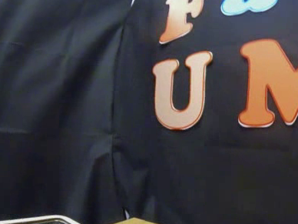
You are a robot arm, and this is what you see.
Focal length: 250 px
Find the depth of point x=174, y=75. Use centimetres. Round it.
106 cm
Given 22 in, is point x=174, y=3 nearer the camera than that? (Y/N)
N
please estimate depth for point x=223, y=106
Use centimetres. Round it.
84 cm
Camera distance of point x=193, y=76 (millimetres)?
971 mm
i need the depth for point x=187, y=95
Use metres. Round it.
0.99 m
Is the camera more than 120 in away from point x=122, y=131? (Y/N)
N
